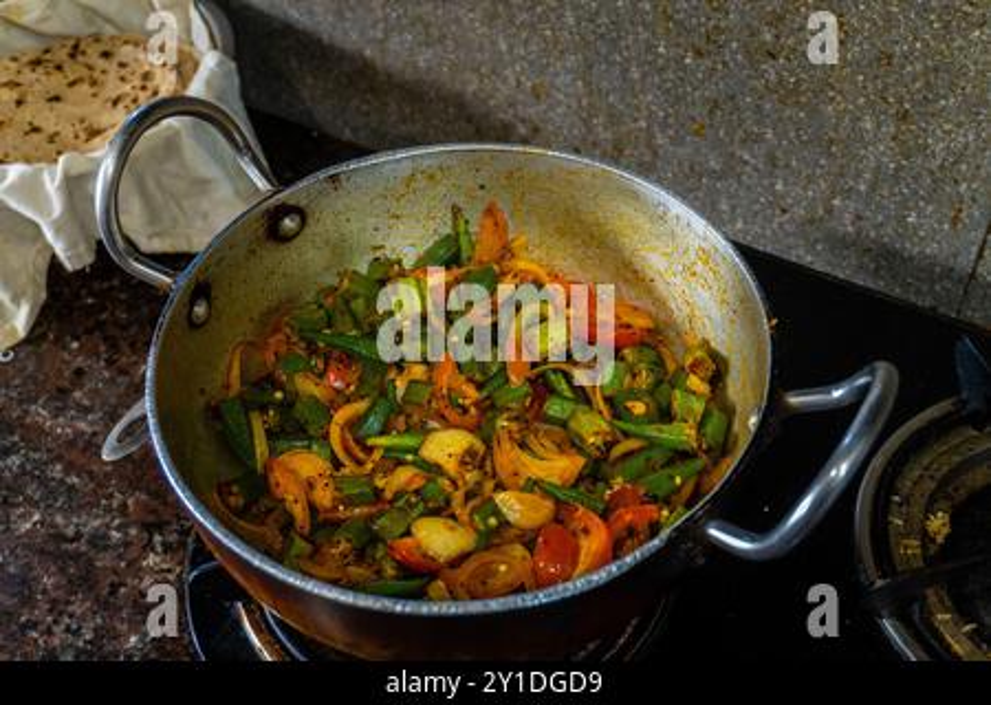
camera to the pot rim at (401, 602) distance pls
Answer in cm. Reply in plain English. The camera is 65.6 cm from the pot rim at (401, 602).
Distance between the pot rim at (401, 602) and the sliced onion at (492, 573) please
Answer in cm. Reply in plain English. Estimated: 10.2 cm.
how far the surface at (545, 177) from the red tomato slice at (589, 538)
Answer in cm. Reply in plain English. Estimated: 20.1 cm.
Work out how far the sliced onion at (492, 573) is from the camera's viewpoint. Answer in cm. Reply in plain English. 75.2 cm, roughly.
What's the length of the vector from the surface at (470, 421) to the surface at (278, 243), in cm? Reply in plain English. roughly 13.4 cm
